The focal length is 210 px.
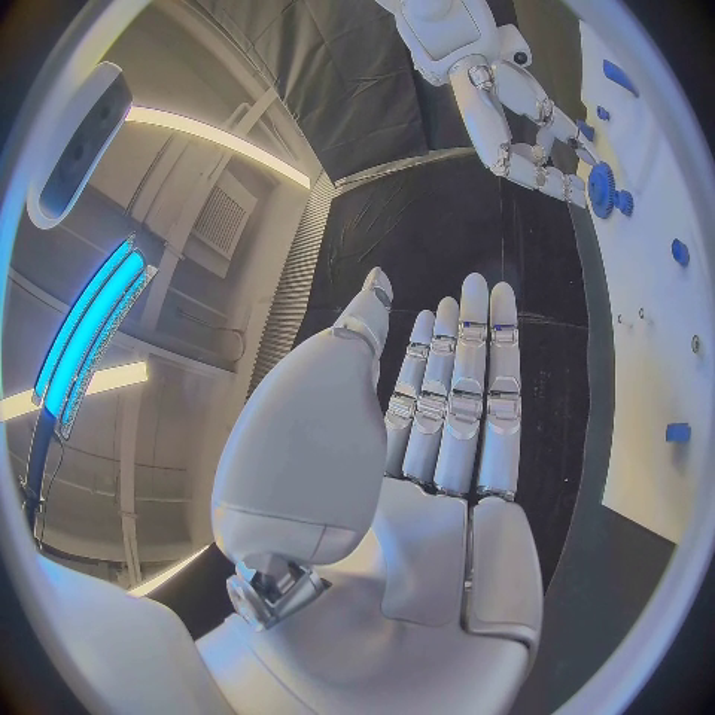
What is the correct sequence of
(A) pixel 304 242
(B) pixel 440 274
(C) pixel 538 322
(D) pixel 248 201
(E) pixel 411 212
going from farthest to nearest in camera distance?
(D) pixel 248 201, (A) pixel 304 242, (E) pixel 411 212, (B) pixel 440 274, (C) pixel 538 322

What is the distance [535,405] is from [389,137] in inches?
50.11

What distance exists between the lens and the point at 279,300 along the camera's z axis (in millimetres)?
1373

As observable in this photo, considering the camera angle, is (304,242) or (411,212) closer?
(411,212)

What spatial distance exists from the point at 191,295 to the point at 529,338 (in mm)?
2202

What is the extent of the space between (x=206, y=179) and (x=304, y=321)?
1.32 m

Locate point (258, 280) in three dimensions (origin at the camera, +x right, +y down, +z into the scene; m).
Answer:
(-0.884, -0.562, 1.575)

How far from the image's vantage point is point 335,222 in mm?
1204

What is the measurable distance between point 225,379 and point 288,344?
810 mm

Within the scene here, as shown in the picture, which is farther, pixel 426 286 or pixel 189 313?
pixel 189 313

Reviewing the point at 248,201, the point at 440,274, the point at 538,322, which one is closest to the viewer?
the point at 538,322

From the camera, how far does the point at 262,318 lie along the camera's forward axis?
142.7 cm

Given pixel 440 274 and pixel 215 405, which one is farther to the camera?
pixel 215 405

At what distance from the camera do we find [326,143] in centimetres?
99.5

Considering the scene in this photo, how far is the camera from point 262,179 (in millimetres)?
1719

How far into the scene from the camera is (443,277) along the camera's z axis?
0.73 m

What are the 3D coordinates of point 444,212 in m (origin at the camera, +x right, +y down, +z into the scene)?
(0.375, -0.539, 0.776)

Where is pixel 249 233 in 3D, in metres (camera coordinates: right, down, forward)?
(-1.099, -1.020, 1.681)

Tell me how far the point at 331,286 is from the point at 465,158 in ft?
3.02

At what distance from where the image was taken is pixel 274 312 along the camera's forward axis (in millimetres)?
1373

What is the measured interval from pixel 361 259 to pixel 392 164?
1.990ft

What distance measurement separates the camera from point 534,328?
1.633ft

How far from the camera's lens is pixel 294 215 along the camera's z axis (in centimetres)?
156.6
